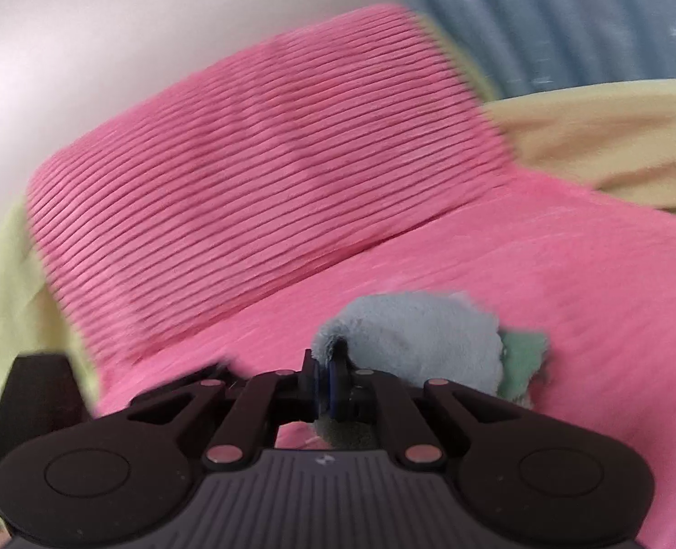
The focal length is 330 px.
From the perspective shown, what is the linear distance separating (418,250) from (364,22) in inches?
19.86

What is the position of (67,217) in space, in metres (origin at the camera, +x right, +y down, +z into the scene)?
(-0.498, -0.112, 0.505)

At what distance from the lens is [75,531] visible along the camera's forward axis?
1.15 inches

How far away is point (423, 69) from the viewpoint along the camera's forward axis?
23.32 inches

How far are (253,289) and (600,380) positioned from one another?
49.9cm

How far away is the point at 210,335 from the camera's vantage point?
1.754 ft

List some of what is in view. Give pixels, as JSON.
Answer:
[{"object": "grey cloth", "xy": [414, 339]}]

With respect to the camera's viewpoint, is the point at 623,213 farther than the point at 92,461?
Yes

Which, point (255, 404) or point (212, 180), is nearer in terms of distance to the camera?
point (255, 404)

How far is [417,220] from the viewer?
576mm

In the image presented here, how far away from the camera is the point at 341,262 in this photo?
22.67 inches

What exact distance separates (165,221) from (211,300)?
15.5 cm

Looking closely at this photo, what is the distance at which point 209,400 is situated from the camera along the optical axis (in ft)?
0.25

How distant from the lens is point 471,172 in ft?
1.93

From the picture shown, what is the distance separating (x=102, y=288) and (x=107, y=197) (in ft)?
0.53

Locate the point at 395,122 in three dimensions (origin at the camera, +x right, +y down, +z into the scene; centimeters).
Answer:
(10.3, -27.1, 58.3)

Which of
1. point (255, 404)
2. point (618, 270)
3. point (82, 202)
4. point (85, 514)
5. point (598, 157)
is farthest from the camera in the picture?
point (82, 202)

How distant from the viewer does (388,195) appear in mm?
578
